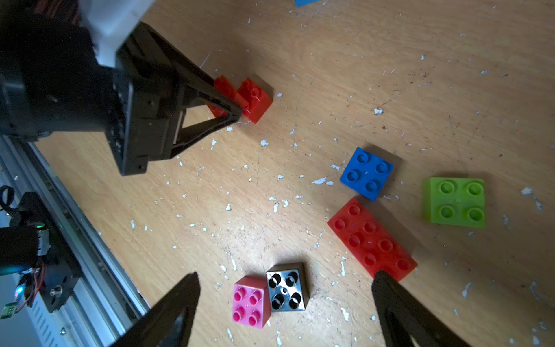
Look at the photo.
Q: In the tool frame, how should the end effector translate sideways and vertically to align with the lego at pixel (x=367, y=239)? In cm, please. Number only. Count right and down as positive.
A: (6.8, 2.5)
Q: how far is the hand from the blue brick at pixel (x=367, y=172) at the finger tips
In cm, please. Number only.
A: 10.7
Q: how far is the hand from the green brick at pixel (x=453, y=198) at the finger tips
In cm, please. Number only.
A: 13.6
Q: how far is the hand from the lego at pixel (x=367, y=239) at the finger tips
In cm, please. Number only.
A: 9.0
